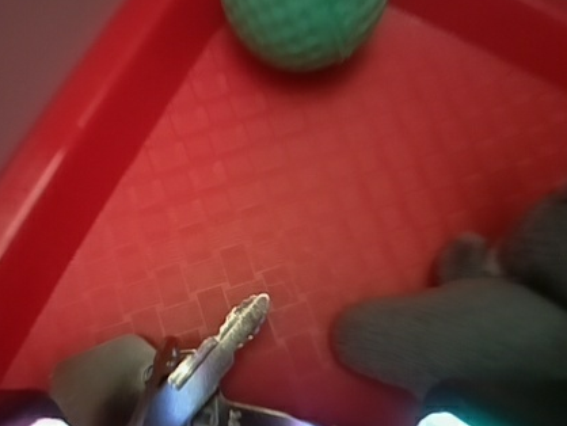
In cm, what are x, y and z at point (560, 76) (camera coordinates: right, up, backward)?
(7.9, 3.9, -13.4)

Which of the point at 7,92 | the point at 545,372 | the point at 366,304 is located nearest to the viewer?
the point at 545,372

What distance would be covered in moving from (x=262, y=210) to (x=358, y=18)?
49 millimetres

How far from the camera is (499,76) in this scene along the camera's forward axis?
13.5 cm

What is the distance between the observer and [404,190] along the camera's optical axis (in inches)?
4.77

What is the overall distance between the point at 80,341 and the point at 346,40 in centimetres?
9.5

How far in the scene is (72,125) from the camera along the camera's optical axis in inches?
4.10

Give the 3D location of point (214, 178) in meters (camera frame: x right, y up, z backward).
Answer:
(-0.018, 0.009, -0.118)

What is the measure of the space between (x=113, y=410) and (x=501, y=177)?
0.372ft

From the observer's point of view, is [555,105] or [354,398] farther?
[555,105]

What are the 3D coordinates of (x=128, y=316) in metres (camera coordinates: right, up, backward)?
(-0.038, -0.025, -0.104)

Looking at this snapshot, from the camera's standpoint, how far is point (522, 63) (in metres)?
0.136

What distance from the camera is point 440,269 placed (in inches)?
4.28

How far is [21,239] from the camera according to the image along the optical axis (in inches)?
3.80

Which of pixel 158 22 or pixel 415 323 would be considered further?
pixel 158 22

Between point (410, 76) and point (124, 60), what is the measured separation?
7.8cm

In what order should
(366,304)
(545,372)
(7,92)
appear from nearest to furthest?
(545,372) → (366,304) → (7,92)

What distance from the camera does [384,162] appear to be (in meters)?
0.123

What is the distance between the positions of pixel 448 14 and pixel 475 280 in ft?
0.271

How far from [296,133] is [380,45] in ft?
0.123

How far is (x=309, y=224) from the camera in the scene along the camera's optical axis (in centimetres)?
11.6

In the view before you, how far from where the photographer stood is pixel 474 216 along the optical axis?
12.1 cm
